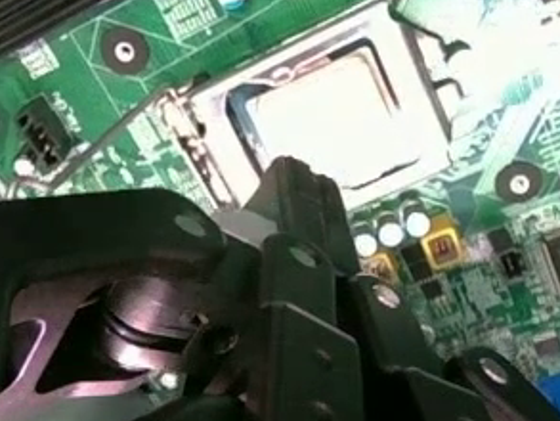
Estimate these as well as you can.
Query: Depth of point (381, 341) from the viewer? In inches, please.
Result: ~4.5 inches
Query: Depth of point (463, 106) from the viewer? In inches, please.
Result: ~7.6 inches
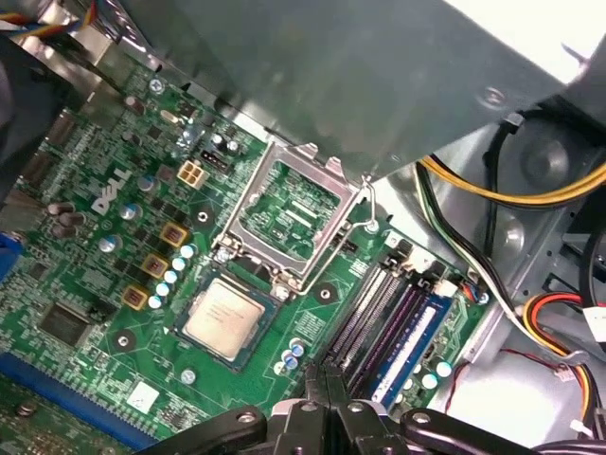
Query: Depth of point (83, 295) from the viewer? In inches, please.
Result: ~7.5 inches
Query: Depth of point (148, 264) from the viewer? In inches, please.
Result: ~7.3 inches
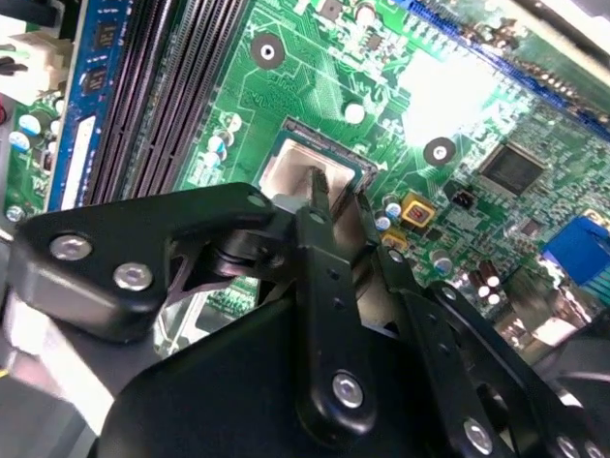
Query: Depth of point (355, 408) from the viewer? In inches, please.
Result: ~2.4 inches
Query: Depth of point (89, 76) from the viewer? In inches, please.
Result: ~4.6 inches
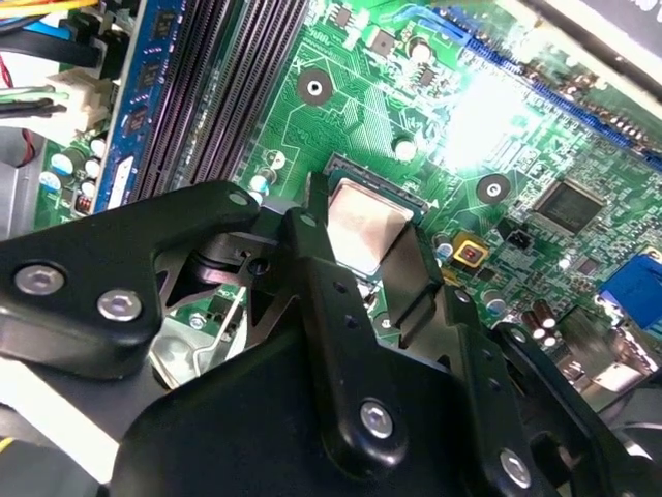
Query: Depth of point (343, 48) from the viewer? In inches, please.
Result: ~5.2 inches
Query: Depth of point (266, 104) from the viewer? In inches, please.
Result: ~5.6 inches
